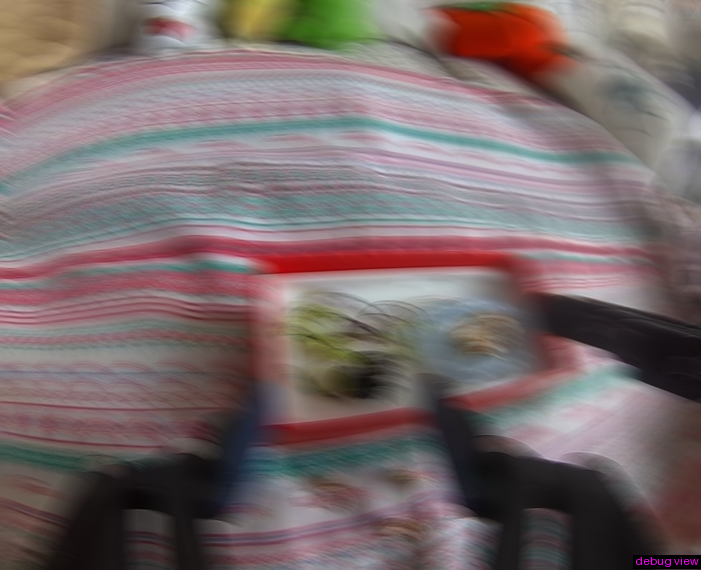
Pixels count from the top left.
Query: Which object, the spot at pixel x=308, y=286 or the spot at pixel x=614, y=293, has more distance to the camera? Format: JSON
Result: {"value": "spot at pixel x=614, y=293"}
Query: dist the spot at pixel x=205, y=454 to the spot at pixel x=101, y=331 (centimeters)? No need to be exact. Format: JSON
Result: {"value_cm": 16}
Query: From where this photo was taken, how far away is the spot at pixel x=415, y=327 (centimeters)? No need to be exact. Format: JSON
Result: {"value_cm": 19}
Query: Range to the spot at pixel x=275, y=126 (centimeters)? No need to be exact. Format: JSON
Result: {"value_cm": 30}
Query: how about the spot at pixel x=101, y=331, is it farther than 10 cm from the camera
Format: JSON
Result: {"value": true}
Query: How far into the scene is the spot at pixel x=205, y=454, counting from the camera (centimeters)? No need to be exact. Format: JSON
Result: {"value_cm": 7}
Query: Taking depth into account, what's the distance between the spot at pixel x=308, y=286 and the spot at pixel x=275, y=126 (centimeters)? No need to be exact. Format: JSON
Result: {"value_cm": 22}
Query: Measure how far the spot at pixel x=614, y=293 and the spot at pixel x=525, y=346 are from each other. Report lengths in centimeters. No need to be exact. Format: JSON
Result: {"value_cm": 23}
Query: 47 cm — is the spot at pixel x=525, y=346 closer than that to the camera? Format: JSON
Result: {"value": true}
